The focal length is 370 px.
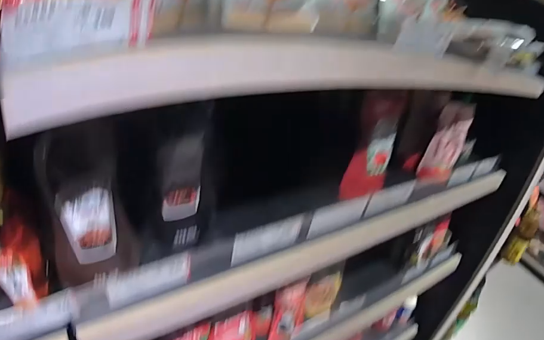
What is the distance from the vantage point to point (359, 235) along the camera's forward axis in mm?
521

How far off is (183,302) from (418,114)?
1.677 feet

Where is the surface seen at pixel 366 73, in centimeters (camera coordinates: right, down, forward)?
(8.6, -9.3, 33.2)

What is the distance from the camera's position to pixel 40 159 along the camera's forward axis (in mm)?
261

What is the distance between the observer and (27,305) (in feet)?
0.911

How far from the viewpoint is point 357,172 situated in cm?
52.5

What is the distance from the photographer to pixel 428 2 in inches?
20.47

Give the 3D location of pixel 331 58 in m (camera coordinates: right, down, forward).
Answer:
(0.048, -0.098, 0.306)

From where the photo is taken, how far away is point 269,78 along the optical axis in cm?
28.1

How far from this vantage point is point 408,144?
65.1cm

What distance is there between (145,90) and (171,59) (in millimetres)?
29

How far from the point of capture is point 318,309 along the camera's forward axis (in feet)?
2.228

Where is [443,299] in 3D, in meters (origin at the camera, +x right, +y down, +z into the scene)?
(0.528, 0.392, 1.000)

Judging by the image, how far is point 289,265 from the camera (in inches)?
17.72
